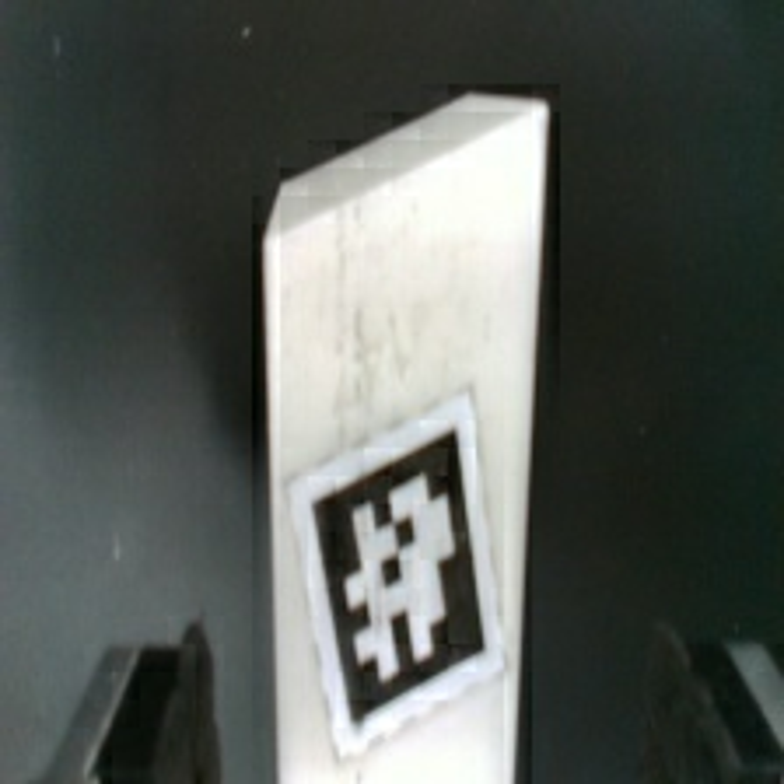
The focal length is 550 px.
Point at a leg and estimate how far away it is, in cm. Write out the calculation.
Location: (404, 351)
Endpoints: (269, 434), (528, 446)
Size in pixels = sqrt((528 - 269)**2 + (446 - 434)**2) = 259 px
Actual size ~ 3.4 cm
Depth = focal length * actual size / size in pixels = 550 * 3.4 / 259 = 7.2 cm
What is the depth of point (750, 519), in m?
0.124
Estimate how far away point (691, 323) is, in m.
0.113
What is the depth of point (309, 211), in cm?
6.8
